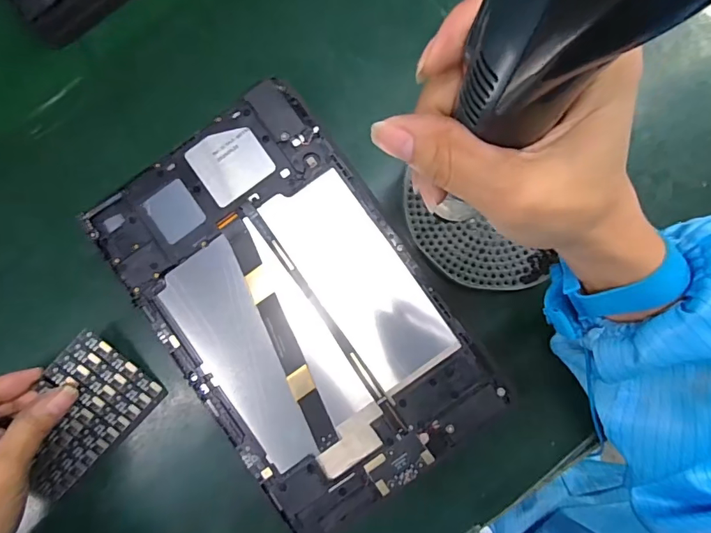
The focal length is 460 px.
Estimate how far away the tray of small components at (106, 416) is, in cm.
29.0
